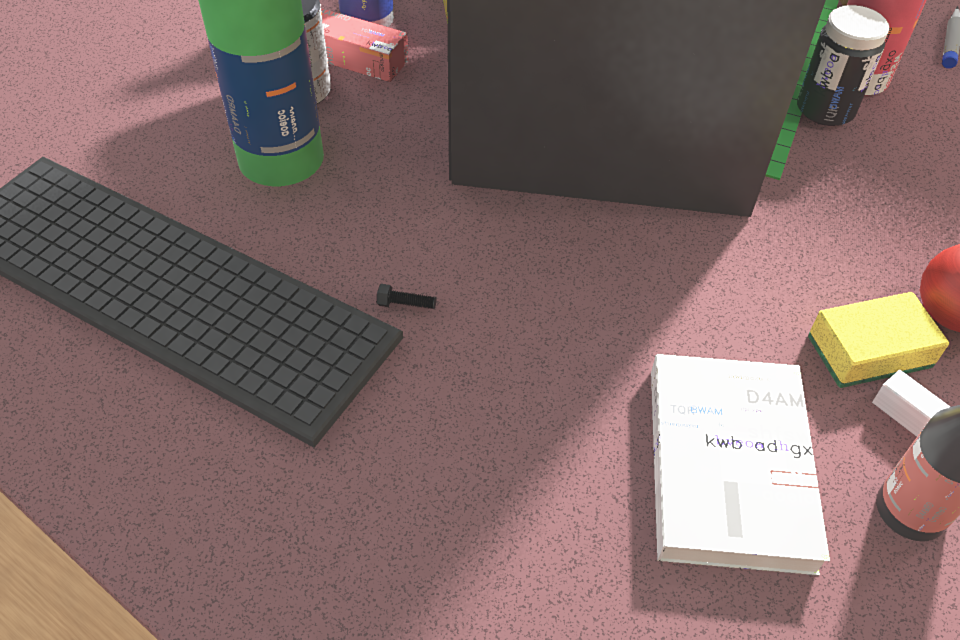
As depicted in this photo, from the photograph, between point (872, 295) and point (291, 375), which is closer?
point (291, 375)

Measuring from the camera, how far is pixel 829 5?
1.154 meters

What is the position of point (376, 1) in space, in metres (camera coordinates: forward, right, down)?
(1.075, -0.120, -0.368)

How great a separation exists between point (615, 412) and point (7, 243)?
0.574 m

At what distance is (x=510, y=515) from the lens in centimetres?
71.4

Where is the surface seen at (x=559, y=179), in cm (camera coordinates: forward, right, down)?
(91.4, 7.8, -13.8)

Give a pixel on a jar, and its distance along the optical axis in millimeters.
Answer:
(842, 65), 944 millimeters

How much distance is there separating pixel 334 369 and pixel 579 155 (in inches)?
12.35

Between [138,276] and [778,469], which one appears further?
[138,276]

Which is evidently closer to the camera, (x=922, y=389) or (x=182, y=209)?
(x=922, y=389)

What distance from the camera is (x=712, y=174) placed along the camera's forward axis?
0.883 metres

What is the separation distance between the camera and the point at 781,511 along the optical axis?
69.2cm

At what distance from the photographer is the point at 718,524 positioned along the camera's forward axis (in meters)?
0.685

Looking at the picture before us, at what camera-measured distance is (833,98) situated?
974mm

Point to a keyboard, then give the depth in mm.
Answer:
[189,300], 820 mm

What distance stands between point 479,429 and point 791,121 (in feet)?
1.706

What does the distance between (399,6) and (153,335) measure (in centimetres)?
55.6

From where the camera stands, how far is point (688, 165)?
87.9 centimetres

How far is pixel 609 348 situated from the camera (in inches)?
32.15
